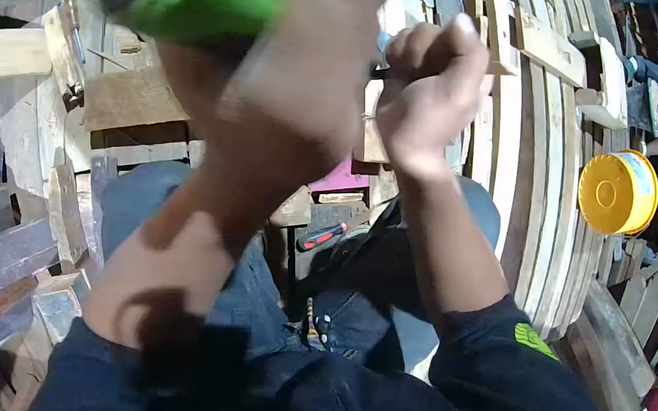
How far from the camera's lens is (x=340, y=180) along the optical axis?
673 millimetres

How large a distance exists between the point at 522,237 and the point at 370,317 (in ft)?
1.844

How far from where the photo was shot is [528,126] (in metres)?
0.649

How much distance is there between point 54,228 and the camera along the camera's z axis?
0.448 metres

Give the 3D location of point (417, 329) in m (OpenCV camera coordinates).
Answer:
(0.120, 0.159, 0.375)

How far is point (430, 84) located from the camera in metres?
0.174

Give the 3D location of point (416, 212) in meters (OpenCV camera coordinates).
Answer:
(0.073, 0.006, 0.255)

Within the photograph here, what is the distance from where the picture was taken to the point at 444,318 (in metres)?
0.295

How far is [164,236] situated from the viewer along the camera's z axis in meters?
0.139

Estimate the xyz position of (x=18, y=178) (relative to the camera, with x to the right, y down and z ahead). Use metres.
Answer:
(-0.683, -0.056, 0.439)

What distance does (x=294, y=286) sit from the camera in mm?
699

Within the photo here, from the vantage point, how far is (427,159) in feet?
0.718

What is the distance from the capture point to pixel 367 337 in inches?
15.57
